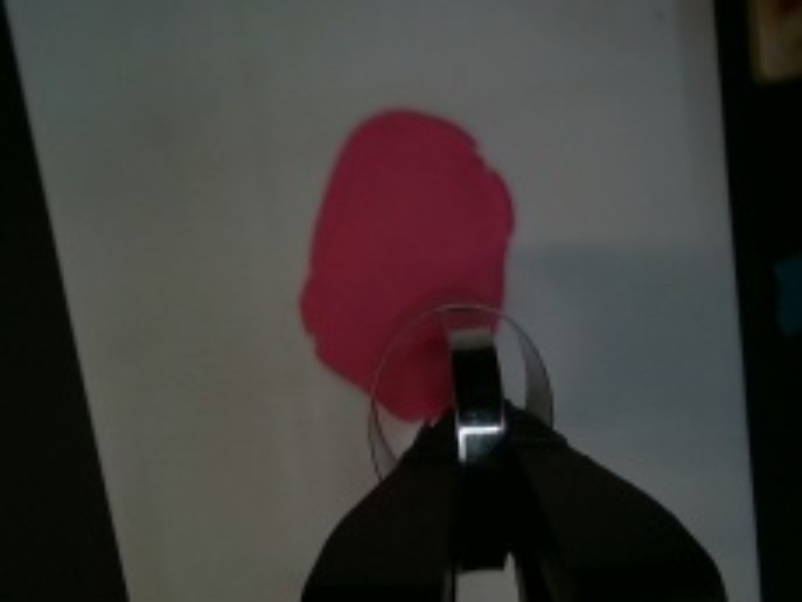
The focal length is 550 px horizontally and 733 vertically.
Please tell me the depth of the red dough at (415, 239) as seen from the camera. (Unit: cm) Roughly 22.3 centimeters from the viewpoint.
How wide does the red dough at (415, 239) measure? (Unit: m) Roughly 0.079 meters.
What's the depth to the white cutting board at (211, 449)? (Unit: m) Estimated at 0.224 meters.
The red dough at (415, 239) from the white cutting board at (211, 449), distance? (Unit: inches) Estimated: 4.2 inches.
